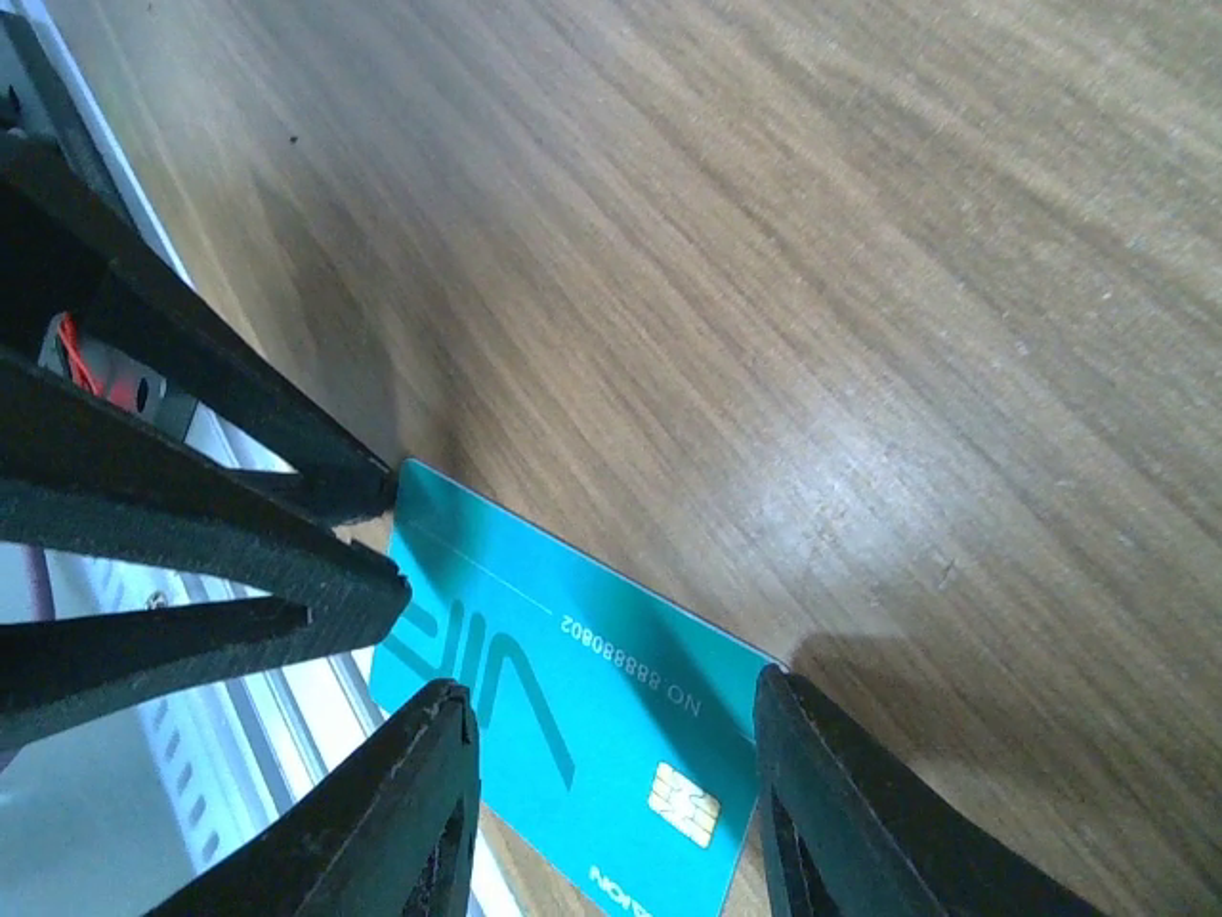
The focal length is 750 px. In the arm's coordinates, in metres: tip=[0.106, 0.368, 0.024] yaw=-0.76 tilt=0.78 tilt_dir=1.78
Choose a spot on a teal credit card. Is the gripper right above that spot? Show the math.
Teal credit card: at (613, 702)
Going straight down, the gripper lands at: (682, 687)
Offset right in the picture ~ -0.013 m
Offset up in the picture ~ -0.004 m
Picture right, in the arm's axes = (cos(yaw), sin(yaw)) = (cos(-0.76), sin(-0.76)) = (0.725, -0.689)
Picture up, in the arm's axes = (-sin(yaw), cos(yaw)) = (0.689, 0.725)
Move = offset right * picture right + offset up * picture up = -0.013 * (0.725, -0.689) + (-0.004) * (0.689, 0.725) = (-0.012, 0.006) m
New position = tip + move = (0.106, 0.368) + (-0.012, 0.006) = (0.094, 0.374) m
Distance to move = sqrt((-0.012)**2 + 0.006**2) = 0.013 m
Lined up (within 0.02 m)? 0.013 < 0.02, so yes
